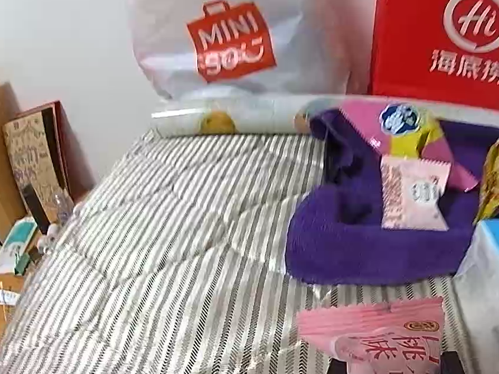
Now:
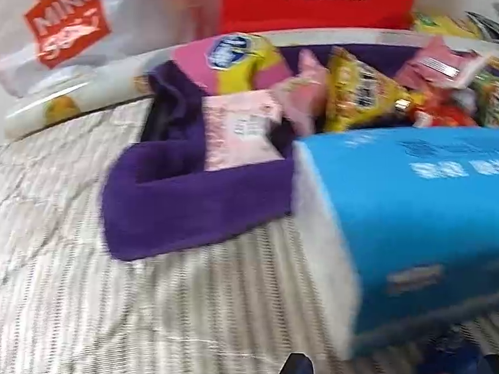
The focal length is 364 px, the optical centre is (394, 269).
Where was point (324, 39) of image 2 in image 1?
[468, 118]
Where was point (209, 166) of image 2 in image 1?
[387, 220]
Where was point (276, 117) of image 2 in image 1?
[441, 189]
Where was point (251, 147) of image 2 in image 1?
[425, 212]
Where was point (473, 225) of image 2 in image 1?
out of view
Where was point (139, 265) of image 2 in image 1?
[317, 289]
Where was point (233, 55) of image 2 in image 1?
[404, 124]
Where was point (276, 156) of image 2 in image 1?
[443, 223]
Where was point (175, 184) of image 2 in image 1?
[372, 232]
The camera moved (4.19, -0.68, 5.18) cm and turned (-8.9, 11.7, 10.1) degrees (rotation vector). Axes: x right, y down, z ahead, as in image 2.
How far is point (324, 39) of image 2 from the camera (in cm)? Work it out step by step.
Match in image 1: (468, 118)
Lens distortion: too large to triangulate
Estimated depth: about 30.3 cm
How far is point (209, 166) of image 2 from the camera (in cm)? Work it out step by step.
Match in image 1: (387, 220)
Lens distortion: too large to triangulate
Estimated depth: about 18.9 cm
